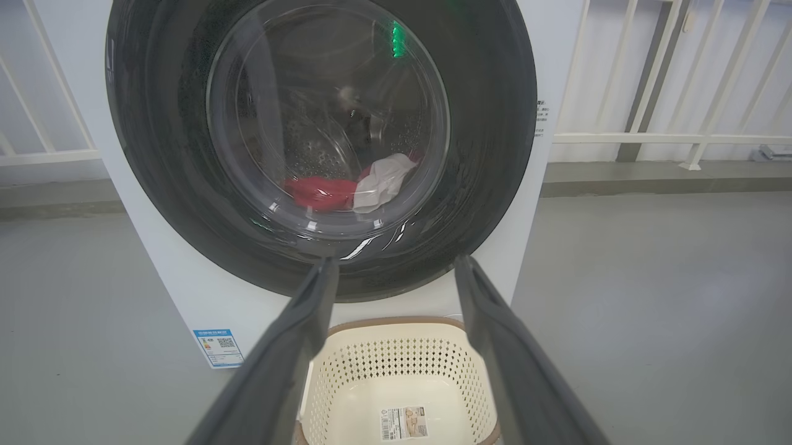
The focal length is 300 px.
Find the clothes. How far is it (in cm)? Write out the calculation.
Position in the image: (346, 188)
Endpoints: (286, 190), (353, 197)
Apparent span = √((353 - 286)² + (197 - 190)²) = 67 px
True span ≈ 11.4 cm
Depth = focal length · true span / apparent span = 300 · 11.4 / 67 = 51.0 cm
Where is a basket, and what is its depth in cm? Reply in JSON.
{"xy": [396, 364], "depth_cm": 58.5}
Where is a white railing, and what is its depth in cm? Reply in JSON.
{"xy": [649, 135], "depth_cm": 125.0}
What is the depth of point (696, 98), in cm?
115.0
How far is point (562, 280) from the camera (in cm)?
84.8
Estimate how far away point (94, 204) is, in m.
1.08
